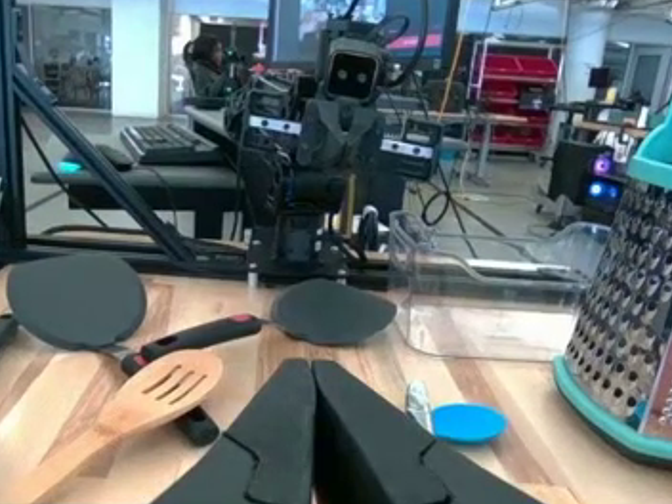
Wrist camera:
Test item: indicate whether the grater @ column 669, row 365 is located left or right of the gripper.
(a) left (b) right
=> b
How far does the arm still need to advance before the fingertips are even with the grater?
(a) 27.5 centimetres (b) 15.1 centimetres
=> a
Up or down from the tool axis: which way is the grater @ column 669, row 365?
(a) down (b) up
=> a
